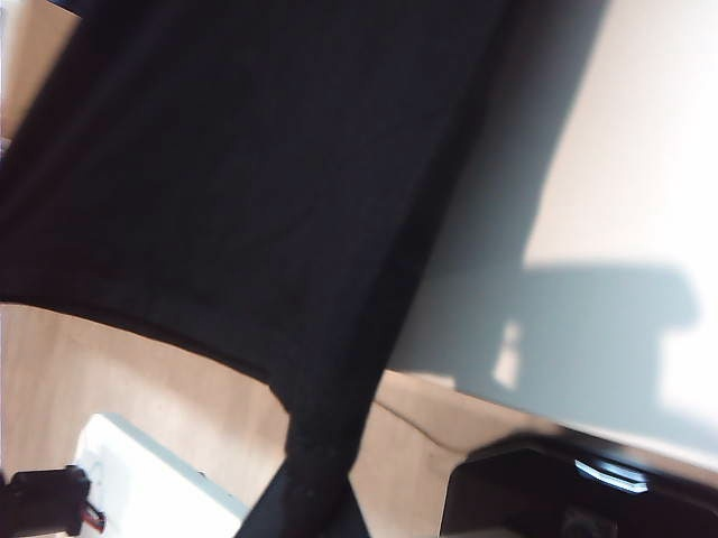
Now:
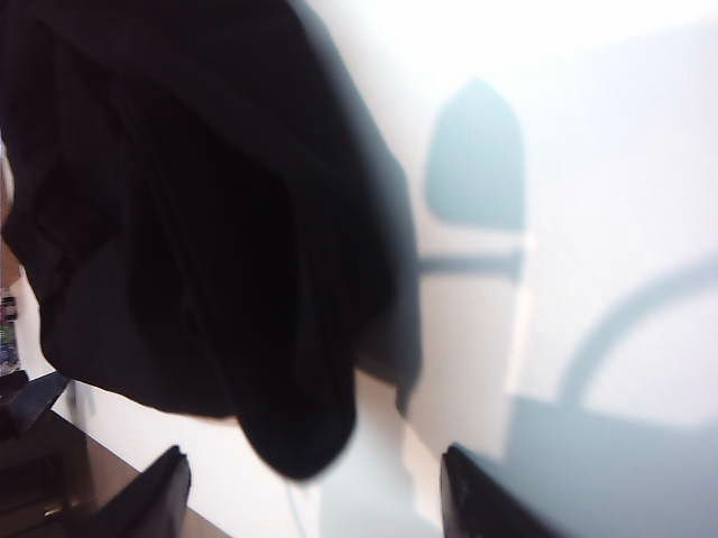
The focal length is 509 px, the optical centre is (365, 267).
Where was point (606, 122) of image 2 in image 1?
out of view
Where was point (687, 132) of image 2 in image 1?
out of view
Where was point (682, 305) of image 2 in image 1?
out of view
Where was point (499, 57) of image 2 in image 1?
out of view
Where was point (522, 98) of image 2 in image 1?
out of view
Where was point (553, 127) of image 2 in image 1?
out of view
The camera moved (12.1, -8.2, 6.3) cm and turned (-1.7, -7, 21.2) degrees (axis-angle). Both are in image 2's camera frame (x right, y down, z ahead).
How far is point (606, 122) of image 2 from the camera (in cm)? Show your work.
Match in image 1: out of view, so can't triangulate
Depth by eye ≈ 8.0 cm
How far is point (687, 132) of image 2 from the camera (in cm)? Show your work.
Match in image 1: out of view, so can't triangulate
Depth by eye ≈ 7.2 cm
